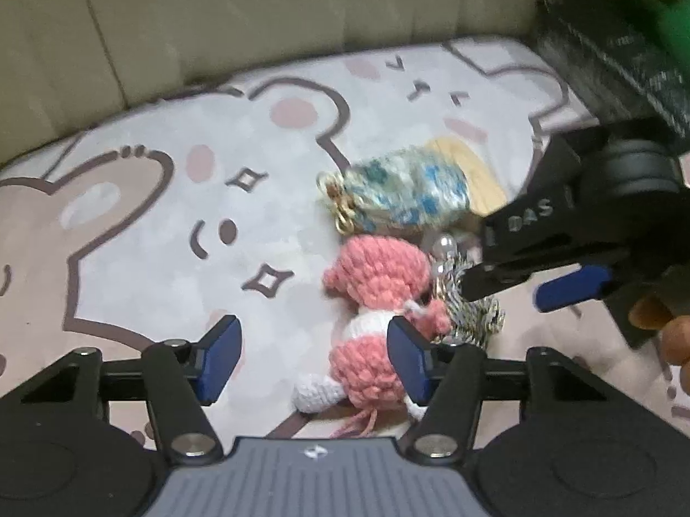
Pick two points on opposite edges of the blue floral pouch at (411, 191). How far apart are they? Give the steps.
Actual size ≈ 9.5 cm
Opposite edges: (334, 212), (465, 177)
Size in pixels = √((465 - 334)² + (212 - 177)²) = 136 px
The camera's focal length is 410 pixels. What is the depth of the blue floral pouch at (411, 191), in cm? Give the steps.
Depth = focal length × actual size / size in pixels = 410 × 9.5 / 136 = 28.6 cm
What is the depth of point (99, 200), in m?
0.312
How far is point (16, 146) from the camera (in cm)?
33.8
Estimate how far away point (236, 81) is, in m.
0.382
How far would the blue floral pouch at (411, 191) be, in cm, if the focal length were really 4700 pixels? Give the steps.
Depth = focal length × actual size / size in pixels = 4700 × 9.5 / 136 = 328.3 cm
